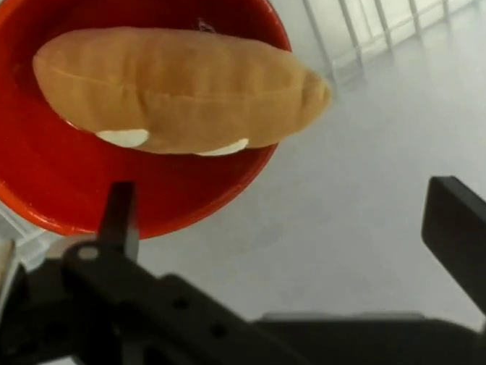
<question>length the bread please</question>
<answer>approximately 138mm</answer>
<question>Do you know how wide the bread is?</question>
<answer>approximately 55mm</answer>
